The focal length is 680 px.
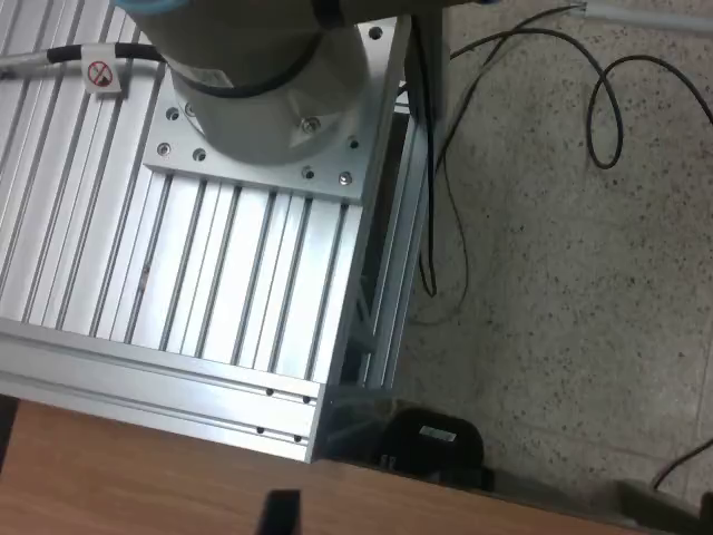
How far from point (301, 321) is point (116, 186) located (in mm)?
197

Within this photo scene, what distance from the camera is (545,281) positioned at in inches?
50.60

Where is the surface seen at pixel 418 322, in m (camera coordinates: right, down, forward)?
(0.120, 0.101, 1.294)

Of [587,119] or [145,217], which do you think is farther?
[587,119]

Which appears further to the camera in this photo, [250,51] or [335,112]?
[335,112]

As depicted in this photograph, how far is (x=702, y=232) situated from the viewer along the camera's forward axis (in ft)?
4.17

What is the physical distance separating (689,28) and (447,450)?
994 mm

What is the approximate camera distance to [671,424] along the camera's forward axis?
1222 millimetres

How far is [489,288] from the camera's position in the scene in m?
1.29

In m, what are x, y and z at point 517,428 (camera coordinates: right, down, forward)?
(0.296, 0.290, 1.248)

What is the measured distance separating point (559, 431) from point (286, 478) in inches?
31.83

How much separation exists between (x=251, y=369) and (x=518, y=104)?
3.292 feet

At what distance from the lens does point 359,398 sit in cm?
74.5

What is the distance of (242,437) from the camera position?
1.698 ft

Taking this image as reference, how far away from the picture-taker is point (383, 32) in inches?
21.82

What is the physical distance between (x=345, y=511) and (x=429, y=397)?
73.3 centimetres

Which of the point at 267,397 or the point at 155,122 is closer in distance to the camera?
the point at 267,397

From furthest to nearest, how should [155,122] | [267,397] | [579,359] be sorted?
1. [579,359]
2. [155,122]
3. [267,397]

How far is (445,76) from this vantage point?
3.503 feet

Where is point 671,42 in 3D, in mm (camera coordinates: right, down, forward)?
(616, -443, 1343)

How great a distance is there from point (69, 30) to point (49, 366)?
0.29m

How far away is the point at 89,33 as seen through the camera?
0.61 m

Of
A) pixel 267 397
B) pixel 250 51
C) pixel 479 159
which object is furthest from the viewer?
pixel 479 159
